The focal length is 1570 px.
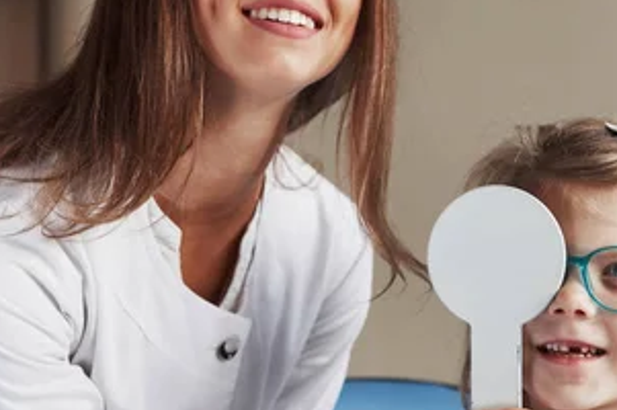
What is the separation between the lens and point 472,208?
41.9 inches

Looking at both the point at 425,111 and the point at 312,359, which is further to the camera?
the point at 425,111

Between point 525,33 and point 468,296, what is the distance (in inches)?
113

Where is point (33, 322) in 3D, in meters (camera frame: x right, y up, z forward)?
(-0.22, -0.10, 1.29)

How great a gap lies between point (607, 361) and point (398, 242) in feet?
0.92

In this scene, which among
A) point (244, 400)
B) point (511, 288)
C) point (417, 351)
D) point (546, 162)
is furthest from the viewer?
point (417, 351)

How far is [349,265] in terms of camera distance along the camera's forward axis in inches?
63.8

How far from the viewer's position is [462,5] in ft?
12.9

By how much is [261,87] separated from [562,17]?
103 inches

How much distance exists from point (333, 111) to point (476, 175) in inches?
10.9

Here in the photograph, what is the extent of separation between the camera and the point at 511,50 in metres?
3.87

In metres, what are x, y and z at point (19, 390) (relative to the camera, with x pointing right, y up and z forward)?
(-0.23, -0.15, 1.25)

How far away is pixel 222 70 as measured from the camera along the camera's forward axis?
1.35m

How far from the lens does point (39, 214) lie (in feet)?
4.25

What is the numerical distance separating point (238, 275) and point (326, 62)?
0.25 m

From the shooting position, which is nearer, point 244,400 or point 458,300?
point 458,300

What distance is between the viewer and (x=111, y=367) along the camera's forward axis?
138 cm

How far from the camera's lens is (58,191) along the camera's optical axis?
4.27 ft

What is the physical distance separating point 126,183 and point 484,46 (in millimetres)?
2676

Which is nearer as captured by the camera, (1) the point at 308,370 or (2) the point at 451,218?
(2) the point at 451,218

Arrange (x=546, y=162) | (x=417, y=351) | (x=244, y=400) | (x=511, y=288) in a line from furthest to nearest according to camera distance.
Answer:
(x=417, y=351), (x=244, y=400), (x=546, y=162), (x=511, y=288)

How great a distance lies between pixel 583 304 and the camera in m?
1.18

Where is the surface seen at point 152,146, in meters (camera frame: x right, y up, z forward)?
(-0.13, 0.05, 1.32)
